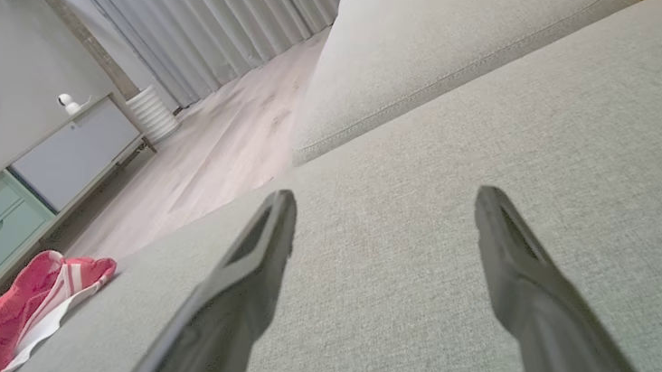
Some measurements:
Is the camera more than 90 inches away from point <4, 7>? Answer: Yes.
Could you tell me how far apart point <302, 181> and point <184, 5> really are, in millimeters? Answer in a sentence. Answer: The distance of point <302, 181> from point <184, 5> is about 3902 millimeters.
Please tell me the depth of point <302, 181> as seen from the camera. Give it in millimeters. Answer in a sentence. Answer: Measured from the camera, point <302, 181> is 455 millimeters away.
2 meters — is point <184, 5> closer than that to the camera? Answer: No.
